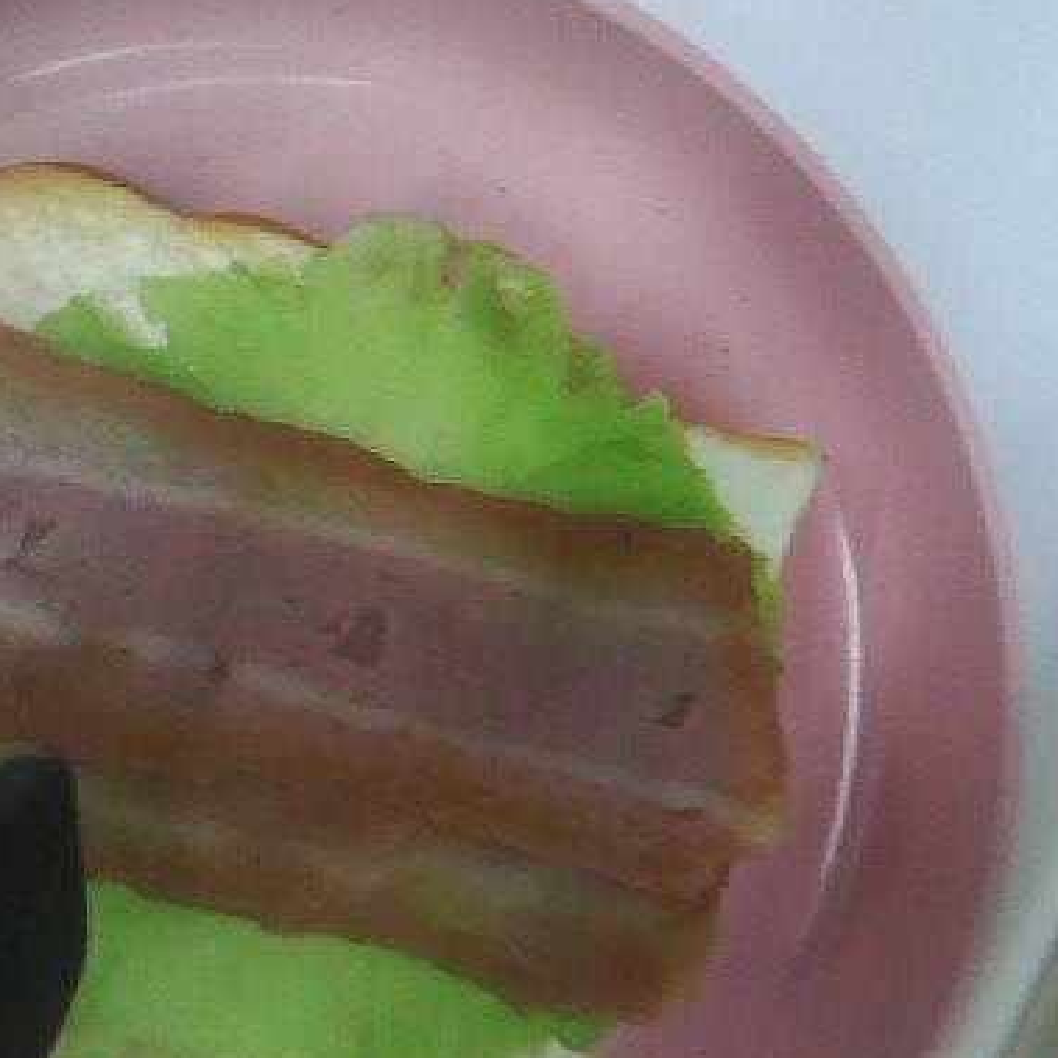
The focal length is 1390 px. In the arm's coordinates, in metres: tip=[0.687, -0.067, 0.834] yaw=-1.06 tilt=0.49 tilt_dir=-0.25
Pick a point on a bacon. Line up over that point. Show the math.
Bacon: at (389, 693)
Going straight down, the gripper lands at: (435, 737)
Gap right in the image ≈ -0.006 m
Gap up in the image ≈ 0.006 m
Image right, in the arm's axes = (cos(yaw), sin(yaw)) = (cos(-1.06), sin(-1.06)) = (0.489, -0.872)
Image up, in the arm's axes = (-sin(yaw), cos(yaw)) = (0.872, 0.489)
Move = gap right × image right + gap up × image up = -0.006 × (0.489, -0.872) + 0.006 × (0.872, 0.489) = (0.002, 0.008) m
New position = tip + move = (0.687, -0.067) + (0.002, 0.008) = (0.689, -0.059) m
Length of the move = √(0.002² + 0.008²) = 0.008 m
Lined up to begin with (within 0.02 m)? 0.008 < 0.02, so yes
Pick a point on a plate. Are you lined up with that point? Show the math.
Plate: at (302, 60)
Going straight down, the gripper lands at: (435, 737)
Gap right in the image ≈ -0.014 m
Gap up in the image ≈ 0.092 m
Image right, in the arm's axes = (cos(yaw), sin(yaw)) = (cos(-1.06), sin(-1.06)) = (0.489, -0.872)
Image up, in the arm's axes = (-sin(yaw), cos(yaw)) = (0.872, 0.489)
Move = gap right × image right + gap up × image up = -0.014 × (0.489, -0.872) + 0.092 × (0.872, 0.489) = (0.073, 0.057) m
New position = tip + move = (0.687, -0.067) + (0.073, 0.057) = (0.760, -0.010) m
Length of the move = √(0.073² + 0.057²) = 0.093 m
Lined up (within 0.02 m)? 0.093 ≥ 0.02, so no
